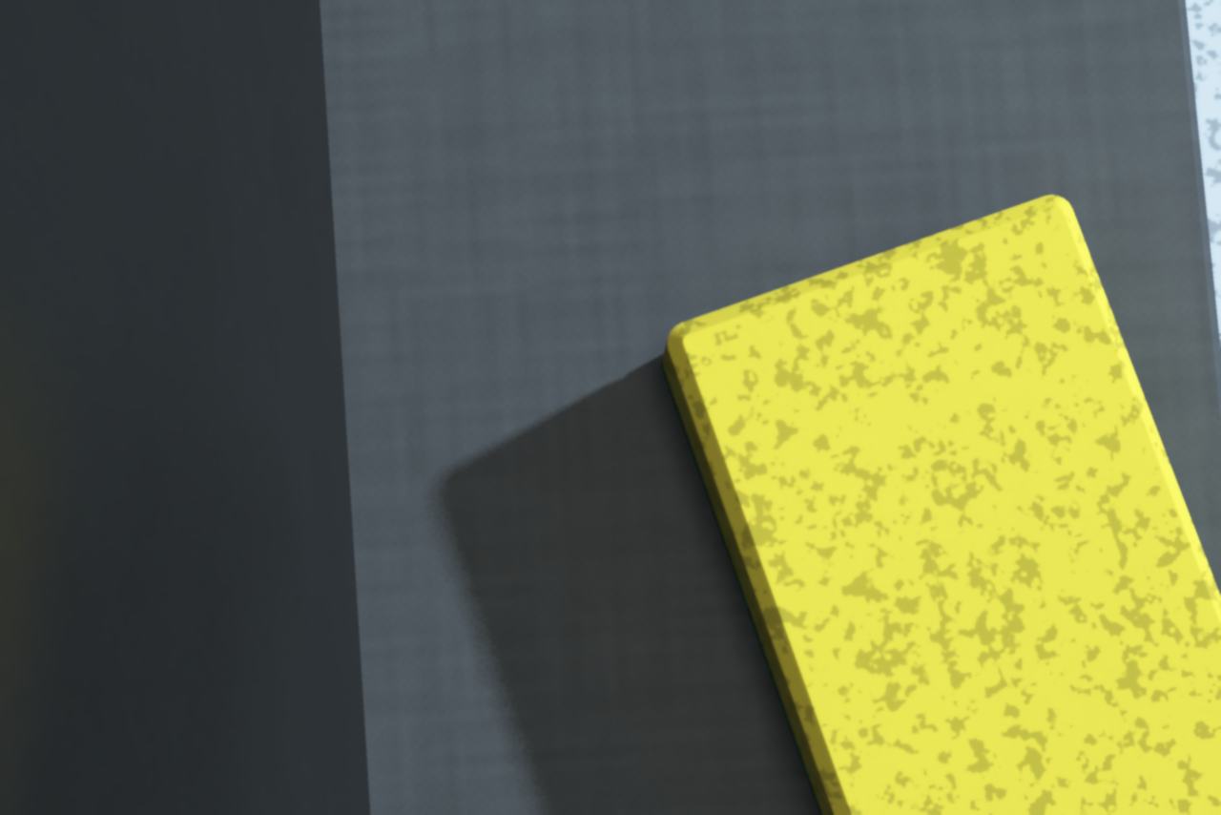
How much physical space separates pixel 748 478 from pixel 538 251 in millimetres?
55

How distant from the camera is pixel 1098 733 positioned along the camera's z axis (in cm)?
19.8

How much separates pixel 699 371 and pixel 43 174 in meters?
0.107

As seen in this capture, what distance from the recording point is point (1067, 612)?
199mm

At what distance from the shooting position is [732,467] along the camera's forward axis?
20.1 cm

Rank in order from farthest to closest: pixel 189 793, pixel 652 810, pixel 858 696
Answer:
pixel 652 810, pixel 858 696, pixel 189 793

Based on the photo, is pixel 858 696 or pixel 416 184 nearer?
pixel 858 696

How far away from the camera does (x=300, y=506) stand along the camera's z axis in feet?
0.630

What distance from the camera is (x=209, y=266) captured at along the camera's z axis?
155 mm

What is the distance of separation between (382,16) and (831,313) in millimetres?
88

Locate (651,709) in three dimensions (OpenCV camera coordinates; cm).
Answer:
(0.6, 4.5, 22.8)

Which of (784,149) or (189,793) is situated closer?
(189,793)

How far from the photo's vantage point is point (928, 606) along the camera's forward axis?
0.199 m

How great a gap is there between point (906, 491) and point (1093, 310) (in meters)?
0.035

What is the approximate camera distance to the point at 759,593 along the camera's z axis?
0.201 metres

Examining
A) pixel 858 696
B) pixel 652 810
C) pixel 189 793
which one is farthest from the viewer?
pixel 652 810

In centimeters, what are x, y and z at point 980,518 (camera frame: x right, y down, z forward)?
(4.9, 1.5, 20.0)

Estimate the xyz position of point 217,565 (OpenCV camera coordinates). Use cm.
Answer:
(-3.9, 1.6, 14.9)

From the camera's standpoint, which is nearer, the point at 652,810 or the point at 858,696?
the point at 858,696

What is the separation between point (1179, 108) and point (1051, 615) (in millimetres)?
88

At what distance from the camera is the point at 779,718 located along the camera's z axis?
228 mm

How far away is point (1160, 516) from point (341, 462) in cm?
11.5

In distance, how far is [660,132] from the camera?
0.235 meters
